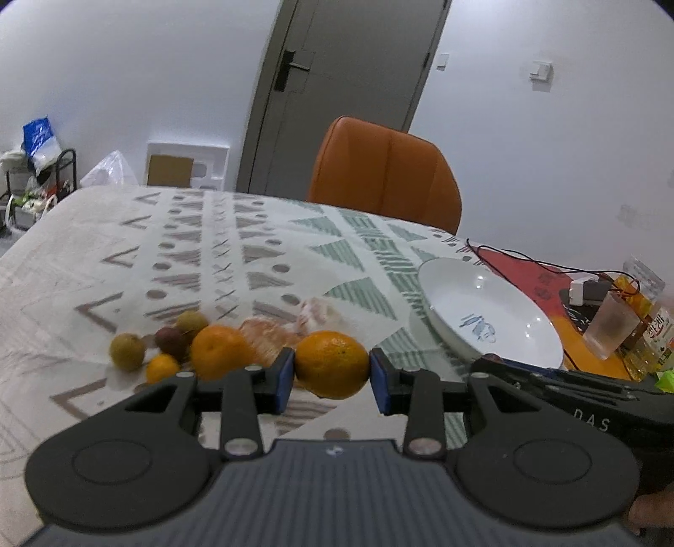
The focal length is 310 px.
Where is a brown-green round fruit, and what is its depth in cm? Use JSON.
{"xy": [127, 348], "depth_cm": 17.4}
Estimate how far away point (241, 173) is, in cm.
158.6
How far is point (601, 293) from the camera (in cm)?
49.8
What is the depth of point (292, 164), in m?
1.633
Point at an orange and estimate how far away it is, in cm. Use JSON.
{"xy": [331, 363], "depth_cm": 13.3}
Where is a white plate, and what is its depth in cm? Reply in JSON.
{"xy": [480, 314], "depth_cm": 37.0}
